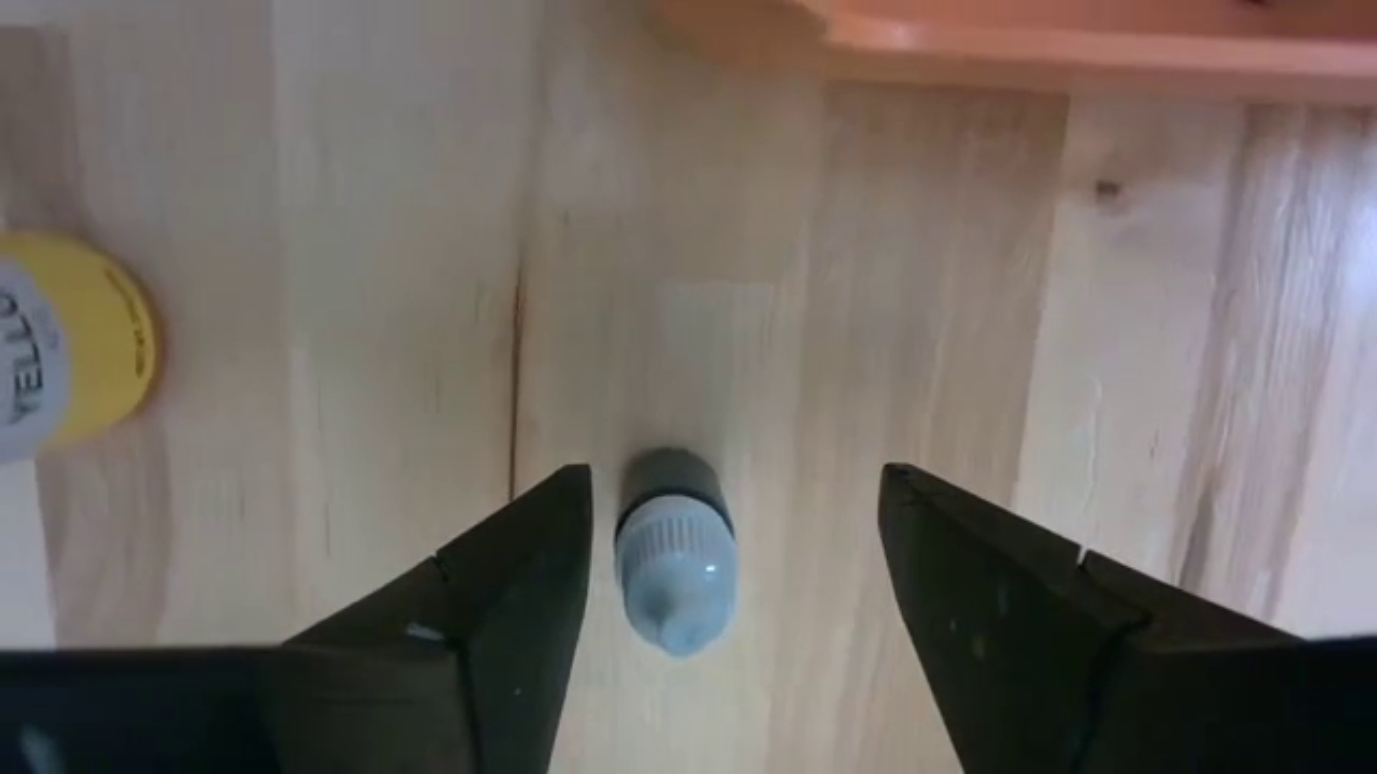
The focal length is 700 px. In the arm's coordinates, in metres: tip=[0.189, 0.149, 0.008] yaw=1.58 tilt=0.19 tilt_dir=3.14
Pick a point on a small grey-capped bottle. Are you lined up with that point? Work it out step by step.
Small grey-capped bottle: pixel (672, 545)
Going straight down, the gripper lands at: (742, 465)
Error right in the image: about -0.012 m
Error up in the image: about -0.001 m
Image right, in the arm's axes = (cos(yaw), sin(yaw)) = (cos(1.58), sin(1.58)) = (-0.009, 1.000)
Image up, in the arm's axes = (-sin(yaw), cos(yaw)) = (-1.000, -0.009)
Move = error right * image right + error up * image up = -0.012 * (-0.009, 1.000) + (-0.001) * (-1.000, -0.009) = (0.001, -0.012) m
New position = tip + move = (0.189, 0.149) + (0.001, -0.012) = (0.190, 0.137) m
Length of the move = sqrt(0.001^2 + (-0.012)^2) = 0.012 m
Lined up (within 0.02 m)? 0.012 < 0.02, so yes
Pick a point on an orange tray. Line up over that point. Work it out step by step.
Orange tray: pixel (1033, 33)
Going straight down, the gripper lands at: (742, 465)
Error right in the image: about 0.025 m
Error up in the image: about 0.059 m
Image right, in the arm's axes = (cos(yaw), sin(yaw)) = (cos(1.58), sin(1.58)) = (-0.009, 1.000)
Image up, in the arm's axes = (-sin(yaw), cos(yaw)) = (-1.000, -0.009)
Move = error right * image right + error up * image up = 0.025 * (-0.009, 1.000) + 0.059 * (-1.000, -0.009) = (-0.059, 0.024) m
New position = tip + move = (0.189, 0.149) + (-0.059, 0.024) = (0.130, 0.173) m
Length of the move = sqrt((-0.059)^2 + 0.024^2) = 0.064 m
Lined up already (within 0.02 m)? 0.064 >= 0.02, so no
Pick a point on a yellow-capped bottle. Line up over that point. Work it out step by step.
Yellow-capped bottle: pixel (63, 368)
Going straight down, the gripper lands at: (742, 465)
Error right in the image: about -0.098 m
Error up in the image: about 0.022 m
Image right, in the arm's axes = (cos(yaw), sin(yaw)) = (cos(1.58), sin(1.58)) = (-0.009, 1.000)
Image up, in the arm's axes = (-sin(yaw), cos(yaw)) = (-1.000, -0.009)
Move = error right * image right + error up * image up = -0.098 * (-0.009, 1.000) + 0.022 * (-1.000, -0.009) = (-0.021, -0.098) m
New position = tip + move = (0.189, 0.149) + (-0.021, -0.098) = (0.168, 0.051) m
Length of the move = sqrt((-0.021)^2 + (-0.098)^2) = 0.100 m
Lined up already (within 0.02 m)? 0.100 >= 0.02, so no
